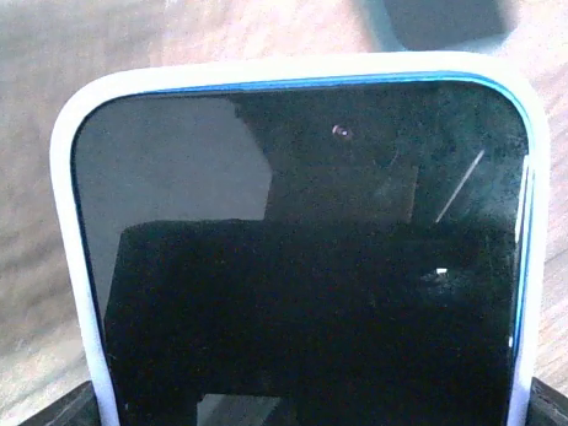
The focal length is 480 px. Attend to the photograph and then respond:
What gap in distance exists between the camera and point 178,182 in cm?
7.3

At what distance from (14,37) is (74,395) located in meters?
0.133

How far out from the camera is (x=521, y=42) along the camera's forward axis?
23.2cm

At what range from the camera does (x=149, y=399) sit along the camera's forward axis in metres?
0.082

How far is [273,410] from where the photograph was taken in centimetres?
8.0

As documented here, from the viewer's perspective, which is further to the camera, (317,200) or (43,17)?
(43,17)

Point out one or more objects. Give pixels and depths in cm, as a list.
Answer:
- dark screen (304, 291): 7.5 cm

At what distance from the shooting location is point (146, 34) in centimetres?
17.8

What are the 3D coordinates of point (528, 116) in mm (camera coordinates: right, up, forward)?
(35, 14, 68)

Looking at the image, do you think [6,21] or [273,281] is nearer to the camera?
[273,281]

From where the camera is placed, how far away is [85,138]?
7.3 cm

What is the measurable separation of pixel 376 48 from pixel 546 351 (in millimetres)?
159

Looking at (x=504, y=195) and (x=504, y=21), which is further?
(x=504, y=21)

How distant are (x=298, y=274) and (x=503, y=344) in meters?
0.035

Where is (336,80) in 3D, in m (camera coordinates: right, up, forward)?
(0.007, 0.019, 0.068)

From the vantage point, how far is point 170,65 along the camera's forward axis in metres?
0.179

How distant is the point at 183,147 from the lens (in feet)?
0.234
